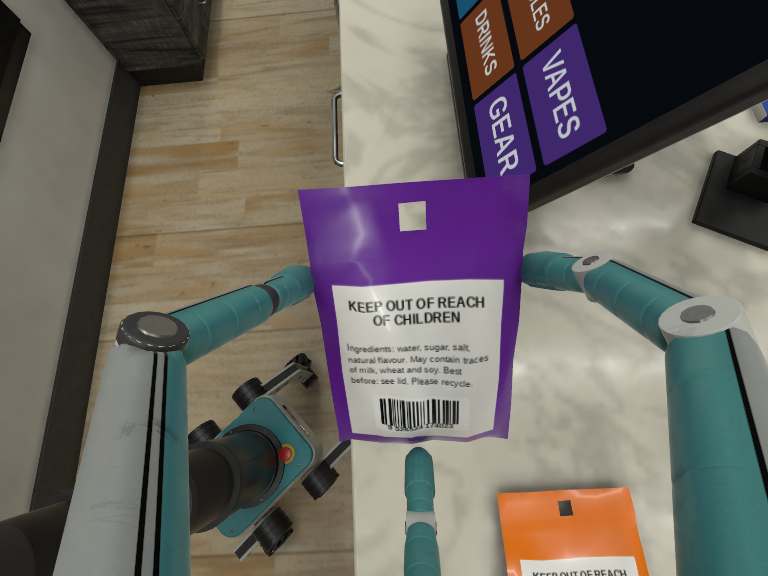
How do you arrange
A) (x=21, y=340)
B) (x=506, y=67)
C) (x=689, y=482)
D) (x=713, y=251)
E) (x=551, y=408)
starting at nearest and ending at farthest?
(x=689, y=482)
(x=506, y=67)
(x=551, y=408)
(x=713, y=251)
(x=21, y=340)

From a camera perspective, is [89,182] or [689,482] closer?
[689,482]

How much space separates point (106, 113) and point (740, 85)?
2.106m

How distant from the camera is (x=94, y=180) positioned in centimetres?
152.3

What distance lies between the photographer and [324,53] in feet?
6.037

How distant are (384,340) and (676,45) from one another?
260 mm

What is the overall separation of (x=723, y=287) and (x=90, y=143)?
79.78 inches

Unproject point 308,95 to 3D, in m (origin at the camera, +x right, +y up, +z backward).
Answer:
(-0.363, 0.924, -1.772)

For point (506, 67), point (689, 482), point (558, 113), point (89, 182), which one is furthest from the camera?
point (89, 182)

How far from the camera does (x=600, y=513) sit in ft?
1.052

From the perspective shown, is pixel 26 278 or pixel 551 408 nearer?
pixel 551 408

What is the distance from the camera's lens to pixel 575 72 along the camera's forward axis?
0.282 meters

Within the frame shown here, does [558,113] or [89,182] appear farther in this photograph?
[89,182]

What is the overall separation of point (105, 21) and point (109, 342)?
1326 millimetres

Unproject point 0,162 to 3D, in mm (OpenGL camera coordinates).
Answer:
(-1213, 397, -1167)

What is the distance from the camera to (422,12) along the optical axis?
1.680ft

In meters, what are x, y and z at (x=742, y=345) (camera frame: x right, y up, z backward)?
(0.064, -0.010, -0.066)

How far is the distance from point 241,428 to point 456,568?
786mm

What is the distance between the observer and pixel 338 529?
1.247 metres

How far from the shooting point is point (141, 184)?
168.3 centimetres

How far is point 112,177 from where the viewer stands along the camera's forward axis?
1616mm

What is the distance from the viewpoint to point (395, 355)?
172 mm

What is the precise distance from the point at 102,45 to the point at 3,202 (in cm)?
92.2
